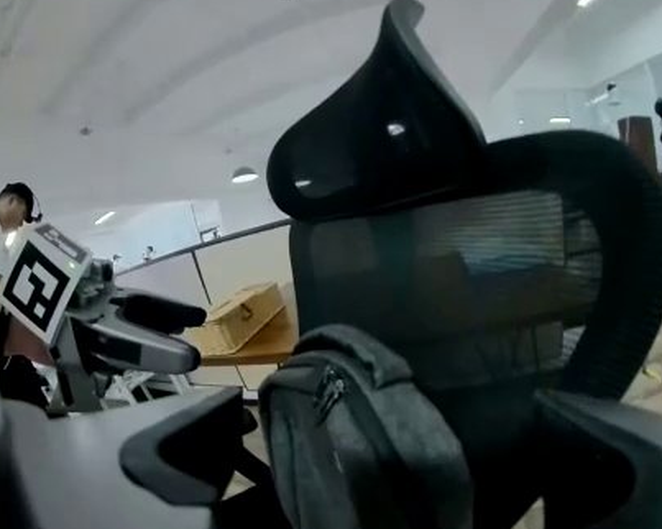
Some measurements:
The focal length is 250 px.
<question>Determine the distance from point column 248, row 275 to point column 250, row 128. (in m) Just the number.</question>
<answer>5.25</answer>
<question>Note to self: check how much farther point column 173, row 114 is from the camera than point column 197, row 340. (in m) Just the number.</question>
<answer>3.35</answer>
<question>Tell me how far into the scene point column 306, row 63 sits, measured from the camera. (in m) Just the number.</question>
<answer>3.47</answer>
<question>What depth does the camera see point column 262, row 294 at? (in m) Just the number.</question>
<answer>0.73</answer>
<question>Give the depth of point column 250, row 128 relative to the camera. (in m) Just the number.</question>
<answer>5.24</answer>
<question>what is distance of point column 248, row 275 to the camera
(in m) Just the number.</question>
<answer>1.25</answer>
